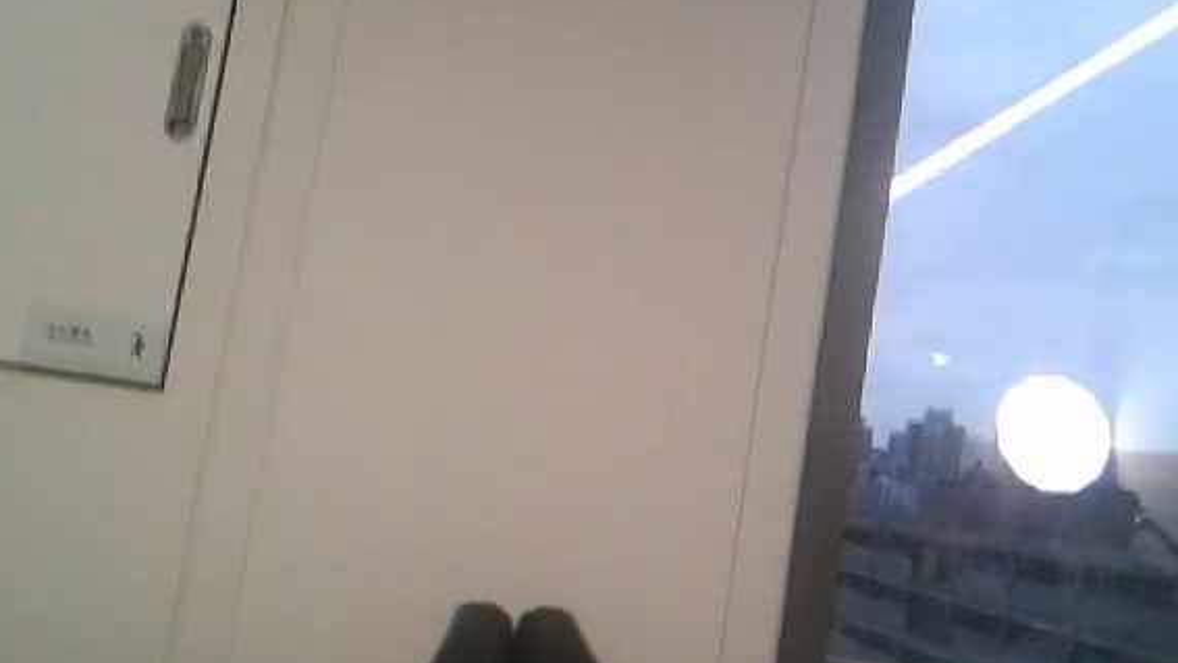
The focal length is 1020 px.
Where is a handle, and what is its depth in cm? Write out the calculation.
Location: (185, 82)
Opposite edges: (176, 140), (199, 24)
Size in the image = √((199 - 176)² + (140 - 24)²) = 118 px
Actual size ≈ 13.9 cm
Distance = focal length × actual size / size in the image = 1020 × 13.9 / 118 = 120.2 cm
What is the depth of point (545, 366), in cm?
113.2
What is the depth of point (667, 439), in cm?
112.8
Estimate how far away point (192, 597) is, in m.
1.060
